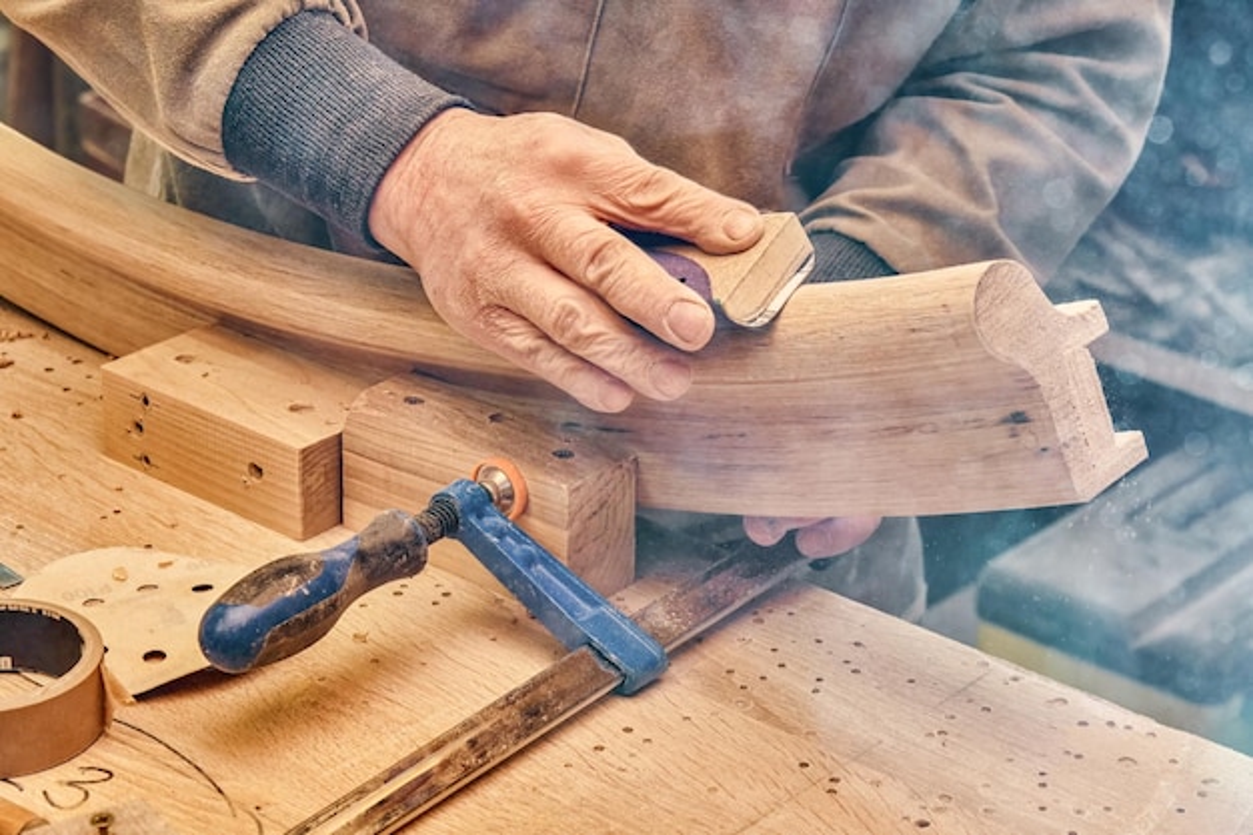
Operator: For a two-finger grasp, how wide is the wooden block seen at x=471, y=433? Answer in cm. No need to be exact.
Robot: 9 centimeters
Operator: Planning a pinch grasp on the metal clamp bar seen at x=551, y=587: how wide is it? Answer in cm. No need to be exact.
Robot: 3 centimeters
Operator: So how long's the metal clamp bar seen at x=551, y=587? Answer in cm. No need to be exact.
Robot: 13 centimeters
